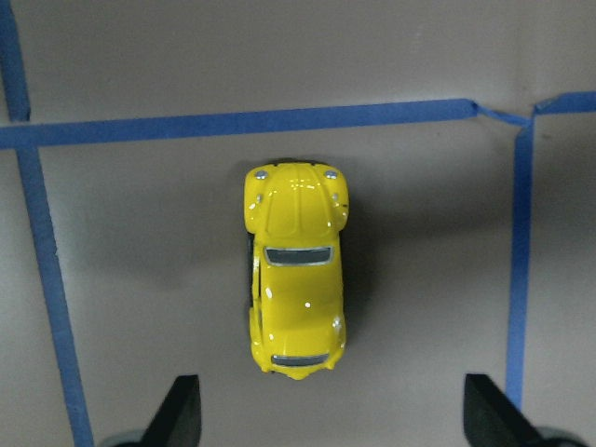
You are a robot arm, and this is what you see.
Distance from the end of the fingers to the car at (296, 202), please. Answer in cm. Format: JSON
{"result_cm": 7.6}
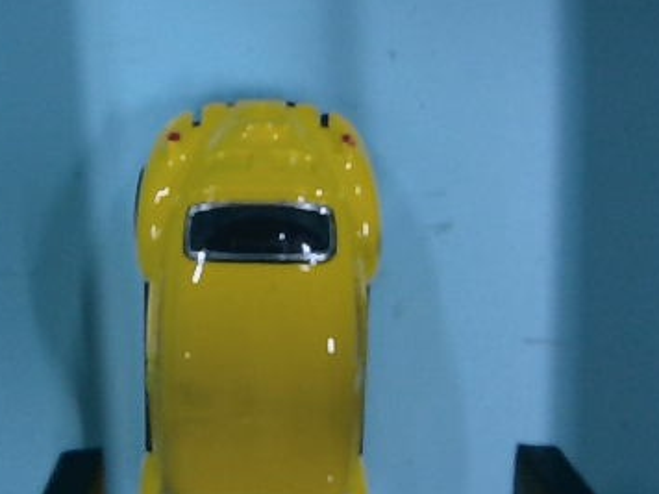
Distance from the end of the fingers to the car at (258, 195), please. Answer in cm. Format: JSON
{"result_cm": 5.7}
